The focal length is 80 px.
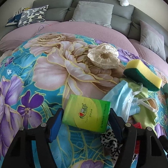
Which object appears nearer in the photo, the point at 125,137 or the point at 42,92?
the point at 125,137

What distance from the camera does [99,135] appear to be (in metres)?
0.111

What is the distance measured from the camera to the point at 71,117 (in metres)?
0.100

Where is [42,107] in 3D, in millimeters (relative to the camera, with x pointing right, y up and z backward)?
(-72, -41, -121)

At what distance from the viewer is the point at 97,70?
0.631ft

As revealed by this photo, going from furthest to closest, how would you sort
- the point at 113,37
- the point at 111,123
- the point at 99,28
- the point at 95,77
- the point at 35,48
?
the point at 99,28 → the point at 113,37 → the point at 35,48 → the point at 95,77 → the point at 111,123

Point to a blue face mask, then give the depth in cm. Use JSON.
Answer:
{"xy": [121, 99], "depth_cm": 12.3}

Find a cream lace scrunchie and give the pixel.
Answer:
(103,58)

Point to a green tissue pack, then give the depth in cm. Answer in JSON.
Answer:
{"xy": [86, 114], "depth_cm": 10.0}

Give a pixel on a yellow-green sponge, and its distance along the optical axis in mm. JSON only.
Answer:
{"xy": [143, 76], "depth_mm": 131}

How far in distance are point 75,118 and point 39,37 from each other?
0.372 m

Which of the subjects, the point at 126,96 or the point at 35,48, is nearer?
the point at 126,96

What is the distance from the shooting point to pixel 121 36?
528 millimetres

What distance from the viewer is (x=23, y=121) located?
98 mm

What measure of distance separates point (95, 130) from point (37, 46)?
296 mm

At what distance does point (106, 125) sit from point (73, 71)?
13.1 centimetres

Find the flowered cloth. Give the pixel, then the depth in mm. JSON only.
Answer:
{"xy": [20, 80], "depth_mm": 147}

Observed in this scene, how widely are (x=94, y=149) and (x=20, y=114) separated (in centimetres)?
14.7

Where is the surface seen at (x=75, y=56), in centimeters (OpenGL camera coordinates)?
(-2.5, 7.7, -21.4)

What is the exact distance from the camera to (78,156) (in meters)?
0.082

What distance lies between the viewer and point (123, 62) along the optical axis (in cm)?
24.8

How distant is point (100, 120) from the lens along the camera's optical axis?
0.093 m

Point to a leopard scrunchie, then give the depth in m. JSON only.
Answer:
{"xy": [110, 141], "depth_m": 0.079}
